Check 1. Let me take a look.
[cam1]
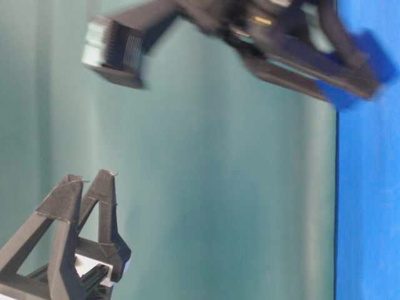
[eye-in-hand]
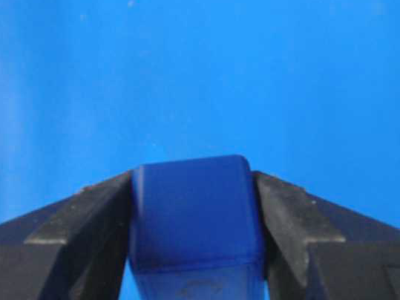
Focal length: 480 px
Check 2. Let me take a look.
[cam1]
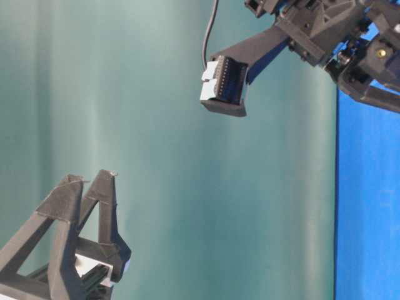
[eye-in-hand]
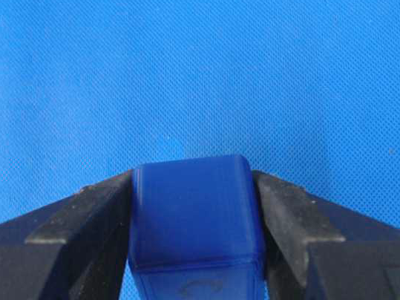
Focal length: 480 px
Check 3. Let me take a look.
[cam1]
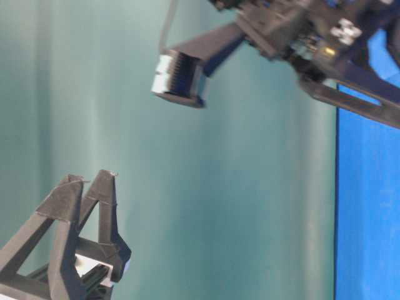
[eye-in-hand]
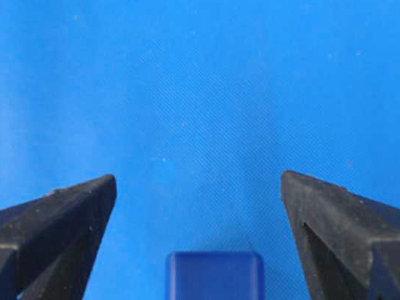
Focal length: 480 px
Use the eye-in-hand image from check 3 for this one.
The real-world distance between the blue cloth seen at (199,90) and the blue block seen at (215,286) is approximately 11cm.
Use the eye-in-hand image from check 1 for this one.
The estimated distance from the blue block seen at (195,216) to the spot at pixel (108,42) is 19cm.
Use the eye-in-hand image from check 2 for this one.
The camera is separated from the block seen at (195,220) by 13cm.
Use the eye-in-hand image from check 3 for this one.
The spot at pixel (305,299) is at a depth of 22cm.
